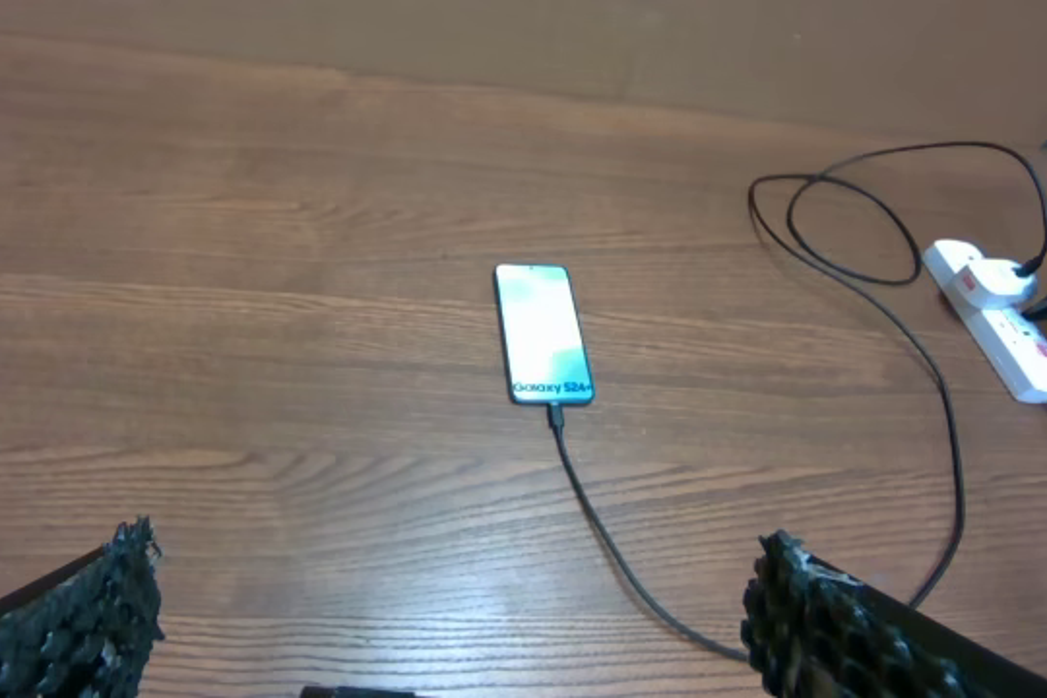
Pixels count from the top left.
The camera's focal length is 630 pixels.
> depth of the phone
22.8 inches
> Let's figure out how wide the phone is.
3.0 inches
